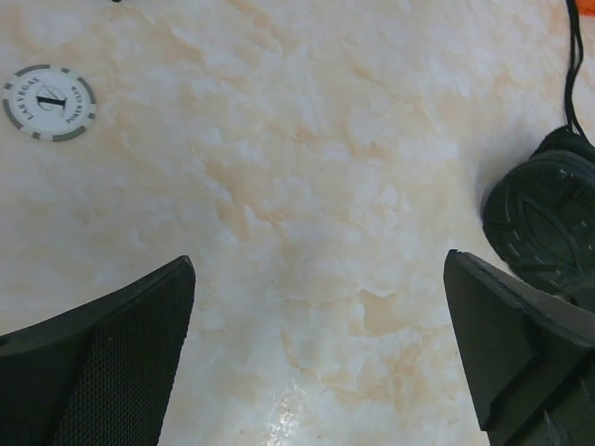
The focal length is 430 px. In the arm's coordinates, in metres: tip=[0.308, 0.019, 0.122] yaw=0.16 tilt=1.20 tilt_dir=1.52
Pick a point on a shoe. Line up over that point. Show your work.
Shoe: at (576, 234)
Spot straight below the gripper: (236, 288)
Offset right in the picture ≈ 0.210 m
Offset up in the picture ≈ 0.039 m
Picture right, in the arm's axes = (cos(yaw), sin(yaw)) = (cos(0.16), sin(0.16)) = (0.987, 0.159)
Picture up, in the arm's axes = (-sin(yaw), cos(yaw)) = (-0.159, 0.987)
Move = offset right × picture right + offset up × picture up = 0.210 × (0.987, 0.159) + 0.039 × (-0.159, 0.987) = (0.201, 0.072) m
Target = tip + move = (0.308, 0.019) + (0.201, 0.072) = (0.509, 0.091) m
Distance to move = √(0.201² + 0.072²) = 0.214 m
Lined up before the move (within 0.02 m)? 0.214 ≥ 0.02, so no
